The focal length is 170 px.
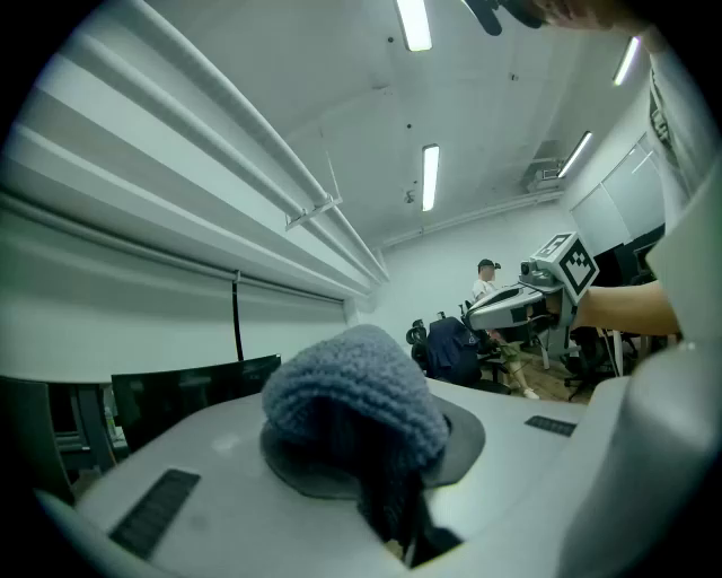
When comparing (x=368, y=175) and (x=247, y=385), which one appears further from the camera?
(x=368, y=175)

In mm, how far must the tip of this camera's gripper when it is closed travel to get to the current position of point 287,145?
897

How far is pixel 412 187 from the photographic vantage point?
2.494m

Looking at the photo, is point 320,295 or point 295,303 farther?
point 320,295

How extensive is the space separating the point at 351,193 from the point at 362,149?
70.0 cm

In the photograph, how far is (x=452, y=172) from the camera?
2.270 metres

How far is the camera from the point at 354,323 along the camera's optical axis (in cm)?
246.0

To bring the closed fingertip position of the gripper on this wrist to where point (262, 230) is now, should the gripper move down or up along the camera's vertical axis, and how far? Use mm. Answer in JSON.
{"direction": "up", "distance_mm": 429}

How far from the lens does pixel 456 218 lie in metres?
2.903

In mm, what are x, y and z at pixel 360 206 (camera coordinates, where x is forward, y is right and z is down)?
(2660, -41, -1352)

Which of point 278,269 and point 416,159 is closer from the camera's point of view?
point 278,269

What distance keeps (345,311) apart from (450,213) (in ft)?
8.981

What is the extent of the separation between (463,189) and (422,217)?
959 millimetres

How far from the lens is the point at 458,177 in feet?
7.850

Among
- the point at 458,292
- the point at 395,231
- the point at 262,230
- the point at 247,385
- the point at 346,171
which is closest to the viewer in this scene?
the point at 247,385

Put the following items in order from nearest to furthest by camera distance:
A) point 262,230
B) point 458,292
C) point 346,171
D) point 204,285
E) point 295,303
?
1. point 204,285
2. point 262,230
3. point 295,303
4. point 346,171
5. point 458,292

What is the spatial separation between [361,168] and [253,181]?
1793 mm

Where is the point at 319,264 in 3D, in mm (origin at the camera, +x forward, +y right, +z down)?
(1722, -445, -237)

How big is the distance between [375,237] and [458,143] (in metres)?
2.220

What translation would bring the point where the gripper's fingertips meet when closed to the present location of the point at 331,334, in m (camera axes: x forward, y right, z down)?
(1.868, -0.388, 0.511)

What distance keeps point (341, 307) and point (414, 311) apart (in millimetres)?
1400

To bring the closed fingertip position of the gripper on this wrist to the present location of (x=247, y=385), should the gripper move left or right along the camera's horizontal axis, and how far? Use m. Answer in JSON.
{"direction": "left", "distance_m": 0.412}

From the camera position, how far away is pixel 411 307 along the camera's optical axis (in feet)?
10.176

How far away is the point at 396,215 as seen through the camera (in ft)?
10.111

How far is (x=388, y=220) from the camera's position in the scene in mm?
3195

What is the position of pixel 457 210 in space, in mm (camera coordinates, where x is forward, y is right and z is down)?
(2982, 1885, -1541)

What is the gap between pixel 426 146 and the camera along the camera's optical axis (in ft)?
4.764
